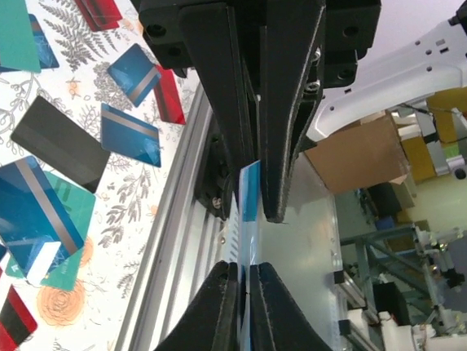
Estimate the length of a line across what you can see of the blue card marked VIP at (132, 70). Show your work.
Actual size ≈ 5.3 cm
Endpoints: (121, 56), (149, 91)
Size in pixels = √((149 − 121)² + (91 − 56)²) = 45 px
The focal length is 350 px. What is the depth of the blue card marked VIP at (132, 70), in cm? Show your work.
Depth = focal length × actual size / size in pixels = 350 × 5.3 / 45 = 41.2 cm
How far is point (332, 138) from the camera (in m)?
0.908
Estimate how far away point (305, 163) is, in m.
0.948
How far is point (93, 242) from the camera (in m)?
0.306
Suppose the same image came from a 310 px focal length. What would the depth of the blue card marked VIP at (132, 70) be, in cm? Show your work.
Depth = focal length × actual size / size in pixels = 310 × 5.3 / 45 = 36.5 cm
